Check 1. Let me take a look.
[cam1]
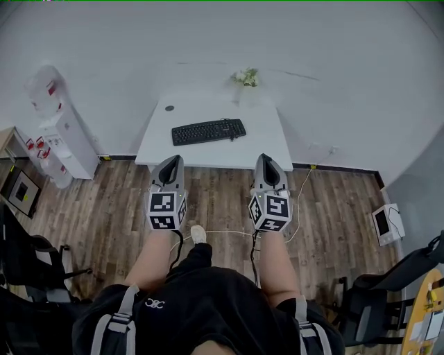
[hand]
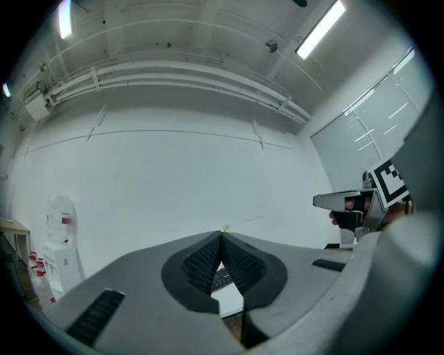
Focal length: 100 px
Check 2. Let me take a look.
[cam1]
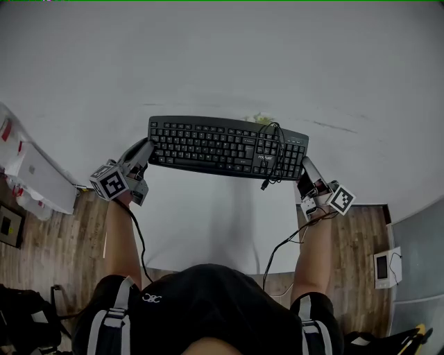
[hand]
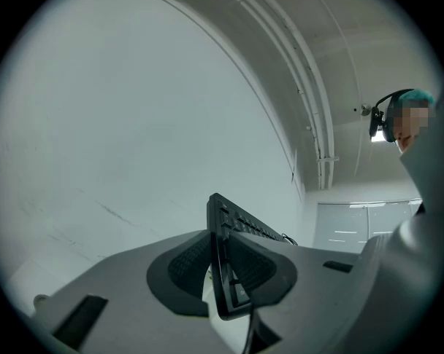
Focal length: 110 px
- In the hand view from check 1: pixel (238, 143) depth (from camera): 1.48 m
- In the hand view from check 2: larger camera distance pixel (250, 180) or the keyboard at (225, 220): pixel (250, 180)
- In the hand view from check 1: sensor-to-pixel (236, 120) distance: 1.72 m
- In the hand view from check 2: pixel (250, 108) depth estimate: 0.72 m
